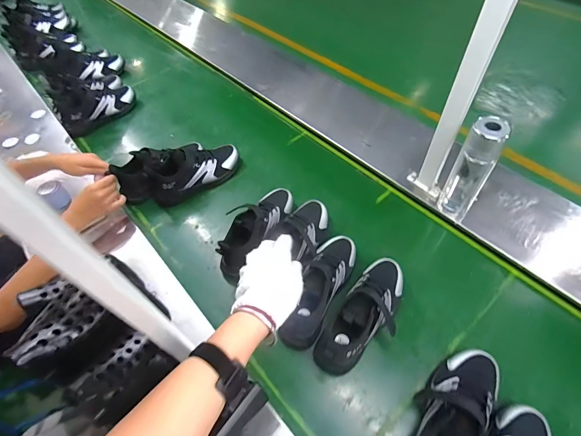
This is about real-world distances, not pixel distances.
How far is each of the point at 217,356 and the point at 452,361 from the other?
1.514 feet

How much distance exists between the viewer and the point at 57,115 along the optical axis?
1.137 m

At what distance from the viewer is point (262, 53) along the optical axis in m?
1.594

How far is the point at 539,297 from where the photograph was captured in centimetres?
68.0

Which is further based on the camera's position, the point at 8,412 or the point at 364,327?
the point at 8,412

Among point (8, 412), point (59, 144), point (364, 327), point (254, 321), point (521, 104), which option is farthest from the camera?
point (521, 104)

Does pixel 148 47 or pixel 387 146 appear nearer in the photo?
pixel 387 146

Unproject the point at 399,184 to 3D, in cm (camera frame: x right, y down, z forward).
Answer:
(29.4, -9.1, 89.1)

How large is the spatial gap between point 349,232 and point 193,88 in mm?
829

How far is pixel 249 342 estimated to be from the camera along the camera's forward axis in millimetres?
364

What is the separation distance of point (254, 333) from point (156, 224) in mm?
611

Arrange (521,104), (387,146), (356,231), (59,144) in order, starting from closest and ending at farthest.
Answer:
(356,231) < (387,146) < (59,144) < (521,104)

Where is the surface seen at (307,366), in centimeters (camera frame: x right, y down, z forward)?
(3.4, 29.6, 65.9)

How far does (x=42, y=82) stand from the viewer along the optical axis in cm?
131.2

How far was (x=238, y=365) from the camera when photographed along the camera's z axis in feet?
1.145

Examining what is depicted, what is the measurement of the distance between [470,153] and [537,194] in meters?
0.294

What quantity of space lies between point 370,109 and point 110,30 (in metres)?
1.570

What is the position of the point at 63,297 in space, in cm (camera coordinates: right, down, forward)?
(-31.1, 11.0, 45.3)

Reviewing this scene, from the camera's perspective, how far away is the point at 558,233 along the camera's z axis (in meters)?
0.752

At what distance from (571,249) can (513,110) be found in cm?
195.8

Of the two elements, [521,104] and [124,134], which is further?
[521,104]

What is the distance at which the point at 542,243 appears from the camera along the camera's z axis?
750 mm

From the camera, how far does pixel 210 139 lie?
3.514 ft
